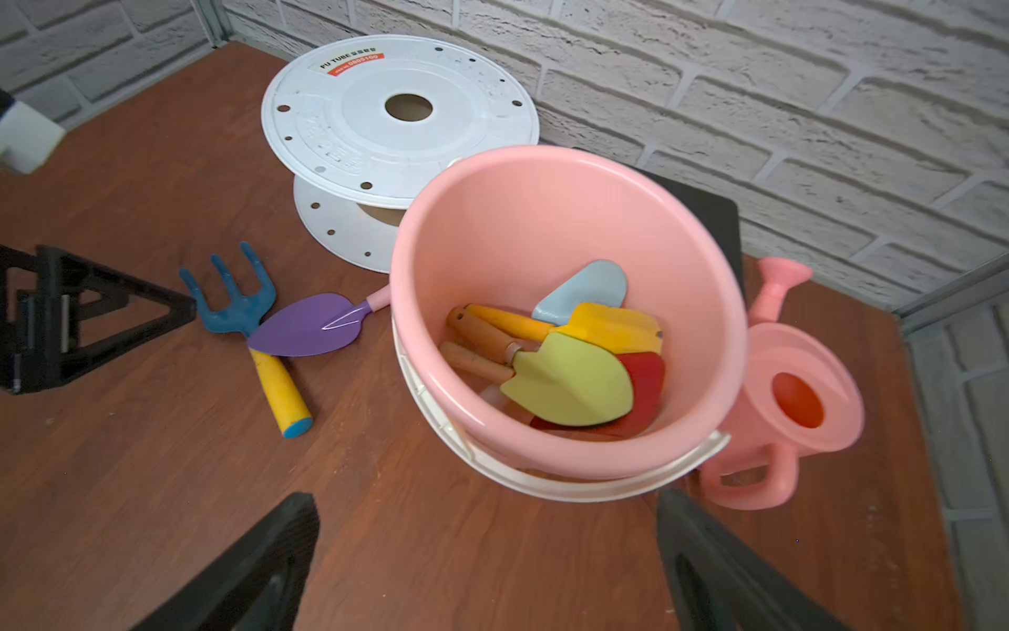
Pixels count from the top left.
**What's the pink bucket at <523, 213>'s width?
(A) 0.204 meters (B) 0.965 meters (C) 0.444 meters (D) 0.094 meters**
(A) 0.204 meters

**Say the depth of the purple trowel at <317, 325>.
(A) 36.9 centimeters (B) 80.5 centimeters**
(A) 36.9 centimeters

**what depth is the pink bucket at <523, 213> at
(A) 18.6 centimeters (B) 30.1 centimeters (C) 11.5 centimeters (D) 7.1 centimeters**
(B) 30.1 centimeters

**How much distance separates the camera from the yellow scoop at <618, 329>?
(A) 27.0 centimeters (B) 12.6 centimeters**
(A) 27.0 centimeters

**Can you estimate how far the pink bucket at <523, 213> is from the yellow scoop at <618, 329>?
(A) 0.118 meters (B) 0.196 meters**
(A) 0.118 meters

